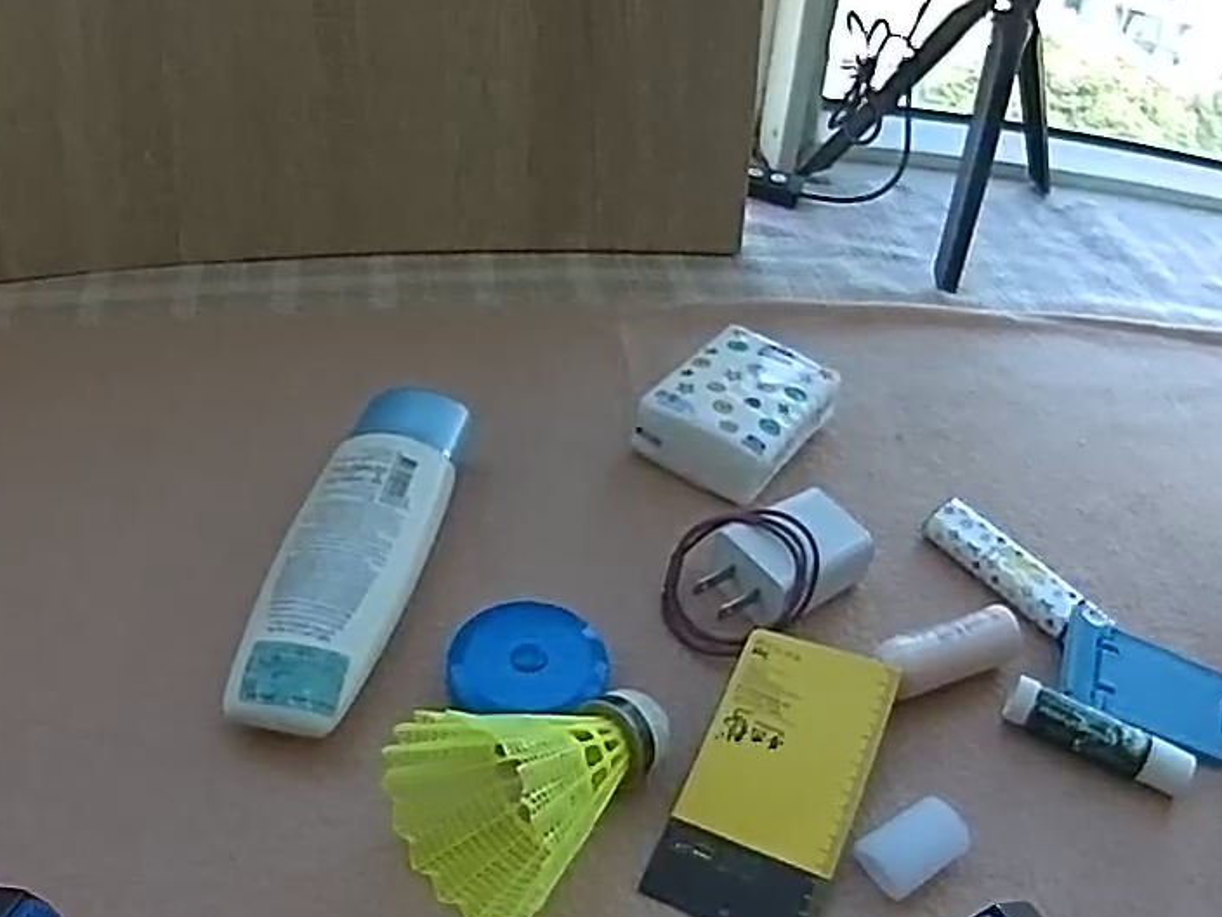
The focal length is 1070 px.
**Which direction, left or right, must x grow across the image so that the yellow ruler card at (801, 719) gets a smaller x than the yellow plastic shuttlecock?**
left

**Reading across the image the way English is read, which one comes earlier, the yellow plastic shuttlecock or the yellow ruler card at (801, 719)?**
the yellow plastic shuttlecock

